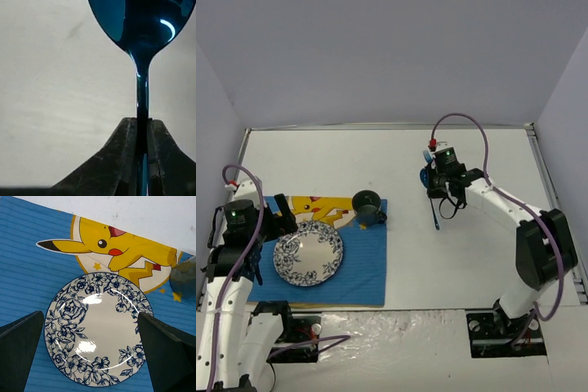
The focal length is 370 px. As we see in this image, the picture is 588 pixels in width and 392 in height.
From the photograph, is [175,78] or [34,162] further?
[34,162]

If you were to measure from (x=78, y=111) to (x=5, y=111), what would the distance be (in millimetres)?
52

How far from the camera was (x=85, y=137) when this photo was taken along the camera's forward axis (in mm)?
255

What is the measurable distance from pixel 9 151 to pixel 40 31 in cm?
8.8

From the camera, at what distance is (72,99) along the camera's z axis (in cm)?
25.2

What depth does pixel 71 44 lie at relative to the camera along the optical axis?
24.4 centimetres

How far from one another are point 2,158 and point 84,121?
68 millimetres

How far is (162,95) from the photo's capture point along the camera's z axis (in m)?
0.235

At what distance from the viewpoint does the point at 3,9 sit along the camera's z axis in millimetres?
252

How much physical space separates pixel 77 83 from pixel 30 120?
0.043 metres

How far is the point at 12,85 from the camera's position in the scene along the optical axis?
10.28 inches

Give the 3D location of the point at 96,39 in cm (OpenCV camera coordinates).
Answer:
(-0.1, -3.8, 23.9)

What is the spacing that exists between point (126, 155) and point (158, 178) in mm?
18

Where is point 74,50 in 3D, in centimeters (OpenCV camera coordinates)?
(-1.5, -3.1, 24.5)

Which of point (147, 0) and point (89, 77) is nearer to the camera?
point (147, 0)

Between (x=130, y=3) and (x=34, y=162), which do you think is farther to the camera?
(x=34, y=162)

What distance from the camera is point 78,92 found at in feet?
0.820

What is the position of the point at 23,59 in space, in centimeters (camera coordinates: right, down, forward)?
(-4.9, -2.6, 25.5)

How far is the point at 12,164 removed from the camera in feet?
0.897

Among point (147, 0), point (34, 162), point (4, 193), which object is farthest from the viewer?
point (34, 162)

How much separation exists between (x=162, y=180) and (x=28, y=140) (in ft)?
0.634

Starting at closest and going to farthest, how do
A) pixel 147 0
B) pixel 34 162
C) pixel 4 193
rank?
pixel 4 193
pixel 147 0
pixel 34 162

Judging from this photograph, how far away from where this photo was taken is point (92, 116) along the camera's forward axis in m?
0.251
